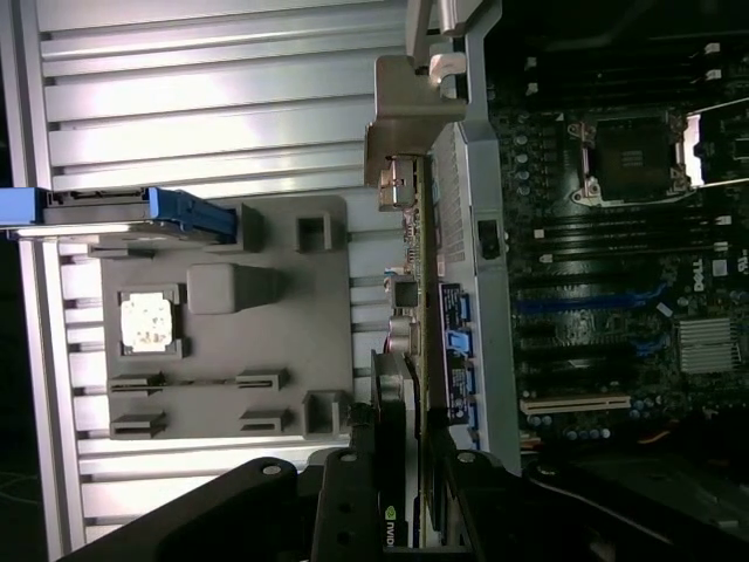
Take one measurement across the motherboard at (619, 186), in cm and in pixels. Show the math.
True size ≈ 32.0 cm
Edge pixels: (618, 49), (623, 439)
Size in the image = √((623 − 618)² + (439 − 49)²) = 390 px
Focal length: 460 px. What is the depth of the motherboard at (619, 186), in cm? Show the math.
Distance = focal length × true size ÷ size in the image = 460 × 32.0 ÷ 390 = 37.7 cm
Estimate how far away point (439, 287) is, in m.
0.386
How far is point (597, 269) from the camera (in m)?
0.380
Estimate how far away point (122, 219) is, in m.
0.252
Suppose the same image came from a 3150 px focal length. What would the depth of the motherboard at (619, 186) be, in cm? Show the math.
Distance = focal length × true size ÷ size in the image = 3150 × 32.0 ÷ 390 = 258.5 cm
